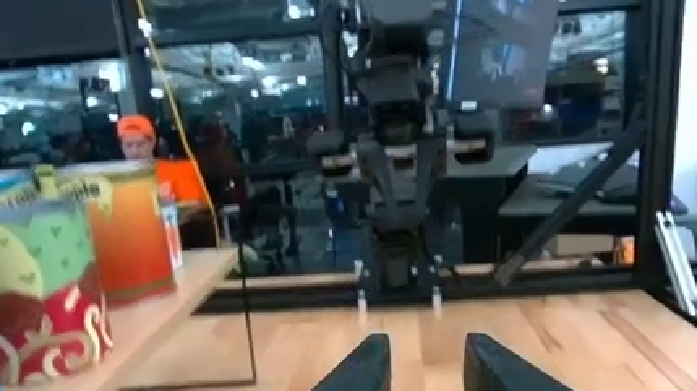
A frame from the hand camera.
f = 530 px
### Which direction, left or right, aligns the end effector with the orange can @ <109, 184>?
I'm going with left.

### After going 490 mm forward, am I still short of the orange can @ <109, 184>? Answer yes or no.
no

